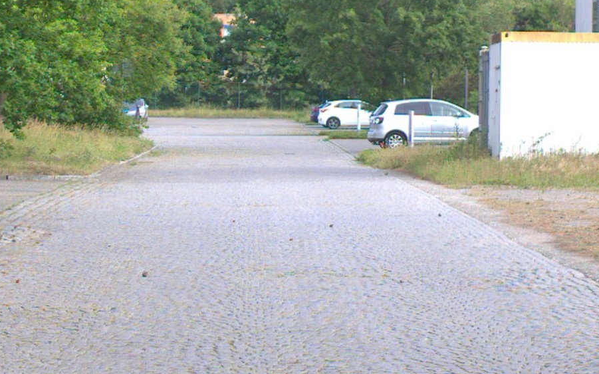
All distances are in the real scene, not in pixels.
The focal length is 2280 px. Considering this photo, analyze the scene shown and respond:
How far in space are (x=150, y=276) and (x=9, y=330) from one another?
448 cm

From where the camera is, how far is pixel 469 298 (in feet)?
58.5

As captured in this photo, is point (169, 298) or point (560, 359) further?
point (169, 298)

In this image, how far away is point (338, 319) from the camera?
1597 cm

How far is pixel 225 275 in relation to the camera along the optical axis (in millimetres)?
19766

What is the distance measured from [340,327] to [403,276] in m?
4.77

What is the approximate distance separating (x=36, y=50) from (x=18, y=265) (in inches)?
862

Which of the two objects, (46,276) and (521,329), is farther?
(46,276)

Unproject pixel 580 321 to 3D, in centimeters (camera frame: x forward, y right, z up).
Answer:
(1622, 199, -95)

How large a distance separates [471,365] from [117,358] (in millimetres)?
2087

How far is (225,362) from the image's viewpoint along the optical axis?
528 inches

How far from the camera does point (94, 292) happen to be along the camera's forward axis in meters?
18.2

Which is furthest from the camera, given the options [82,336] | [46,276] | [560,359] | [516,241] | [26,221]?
[26,221]

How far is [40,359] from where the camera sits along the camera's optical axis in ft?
44.0

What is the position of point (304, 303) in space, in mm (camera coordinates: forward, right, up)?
(17246, 36, -877)

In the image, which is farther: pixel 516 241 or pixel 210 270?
pixel 516 241

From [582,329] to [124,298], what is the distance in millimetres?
3723

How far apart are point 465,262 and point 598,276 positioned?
6.58ft

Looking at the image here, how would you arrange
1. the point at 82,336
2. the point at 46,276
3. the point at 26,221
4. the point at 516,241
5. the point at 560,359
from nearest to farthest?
1. the point at 560,359
2. the point at 82,336
3. the point at 46,276
4. the point at 516,241
5. the point at 26,221

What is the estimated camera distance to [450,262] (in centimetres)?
2161

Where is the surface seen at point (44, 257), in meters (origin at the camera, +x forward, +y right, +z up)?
(22.31, -2.50, -0.69)

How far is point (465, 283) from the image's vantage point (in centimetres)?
1922

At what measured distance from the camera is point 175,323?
15.5 m
